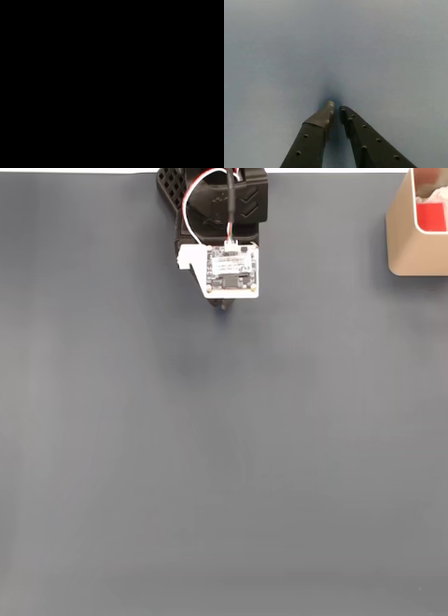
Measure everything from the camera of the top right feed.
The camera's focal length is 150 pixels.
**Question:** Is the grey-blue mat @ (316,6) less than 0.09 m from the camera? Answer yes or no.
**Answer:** No

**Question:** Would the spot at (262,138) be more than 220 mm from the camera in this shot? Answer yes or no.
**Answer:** No

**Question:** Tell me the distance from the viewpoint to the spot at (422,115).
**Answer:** ~13.0 cm

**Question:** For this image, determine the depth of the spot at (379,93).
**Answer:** ~12.6 cm

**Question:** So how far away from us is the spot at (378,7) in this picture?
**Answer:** ~12.2 cm

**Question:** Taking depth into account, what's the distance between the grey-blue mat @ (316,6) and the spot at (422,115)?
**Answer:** ~11.6 cm

